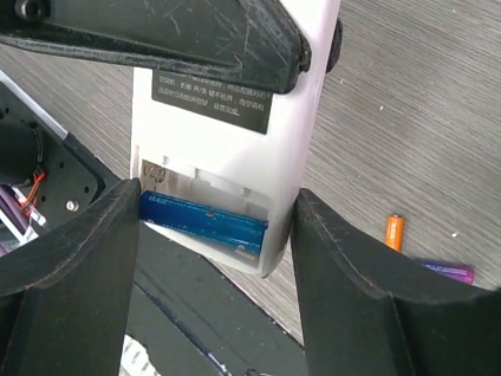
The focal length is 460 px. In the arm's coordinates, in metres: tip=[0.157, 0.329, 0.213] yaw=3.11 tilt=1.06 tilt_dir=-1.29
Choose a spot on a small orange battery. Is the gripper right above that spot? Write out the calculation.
Small orange battery: pixel (394, 234)
Going straight down, the gripper lands at: (215, 195)
Gap right in the image ≈ 0.026 m
Gap up in the image ≈ -0.026 m
Image right, in the arm's axes = (cos(yaw), sin(yaw)) = (cos(3.11), sin(3.11)) = (-1.000, 0.032)
Image up, in the arm's axes = (-sin(yaw), cos(yaw)) = (-0.032, -1.000)
Move = gap right × image right + gap up × image up = 0.026 × (-1.000, 0.032) + (-0.026) × (-0.032, -1.000) = (-0.025, 0.027) m
Goal = tip + move = (0.157, 0.329) + (-0.025, 0.027) = (0.132, 0.356) m
Length of the move = √((-0.025)² + 0.027²) = 0.037 m
Lined up (within 0.02 m)? 0.037 ≥ 0.02, so no
